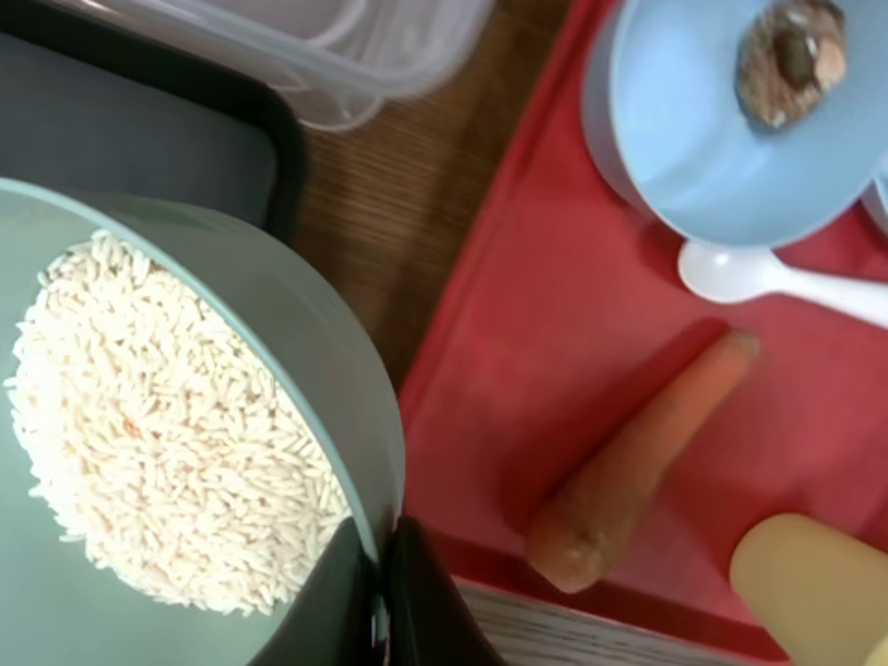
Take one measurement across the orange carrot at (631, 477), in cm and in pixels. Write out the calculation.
Real size ≈ 14.2 cm
Opposite edges: (541, 574), (757, 343)
Size in pixels = √((757 - 541)² + (574 - 343)²) = 316 px
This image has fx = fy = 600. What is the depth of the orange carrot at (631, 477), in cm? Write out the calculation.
Depth = focal length · real size / size in pixels = 600 · 14.2 / 316 = 27.0 cm
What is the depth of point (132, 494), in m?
0.147
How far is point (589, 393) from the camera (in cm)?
27.8
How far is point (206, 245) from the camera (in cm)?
9.8
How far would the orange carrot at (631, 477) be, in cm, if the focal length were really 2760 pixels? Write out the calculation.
Depth = focal length · real size / size in pixels = 2760 · 14.2 / 316 = 124.0 cm
